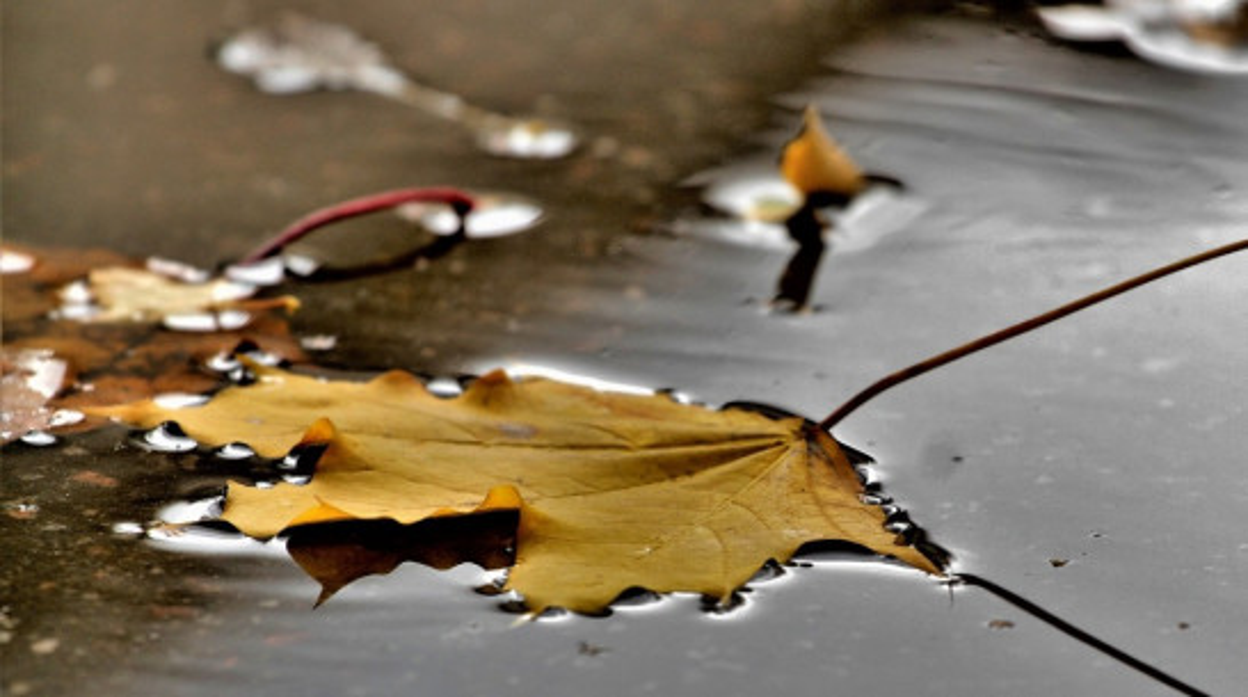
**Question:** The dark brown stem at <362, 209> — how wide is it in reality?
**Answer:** 3 millimeters

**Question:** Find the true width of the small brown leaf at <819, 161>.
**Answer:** 15 millimeters

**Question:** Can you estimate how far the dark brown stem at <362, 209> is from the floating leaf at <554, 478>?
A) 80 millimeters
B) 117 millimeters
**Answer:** B

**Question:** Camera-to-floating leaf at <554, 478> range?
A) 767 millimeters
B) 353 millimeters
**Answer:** B

